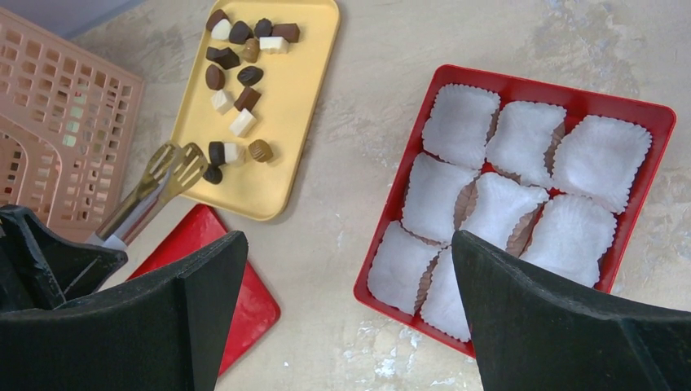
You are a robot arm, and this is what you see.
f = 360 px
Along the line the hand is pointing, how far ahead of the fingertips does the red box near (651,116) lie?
0.158 metres
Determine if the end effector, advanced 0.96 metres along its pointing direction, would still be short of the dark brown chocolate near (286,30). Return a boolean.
false
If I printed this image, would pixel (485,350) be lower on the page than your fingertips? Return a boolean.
true
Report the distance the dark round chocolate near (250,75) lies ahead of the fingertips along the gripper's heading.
0.354 metres
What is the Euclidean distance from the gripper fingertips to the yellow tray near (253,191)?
0.349 metres
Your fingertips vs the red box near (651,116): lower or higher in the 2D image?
lower
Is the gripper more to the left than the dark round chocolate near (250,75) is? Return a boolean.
false
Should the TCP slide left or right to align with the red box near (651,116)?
right
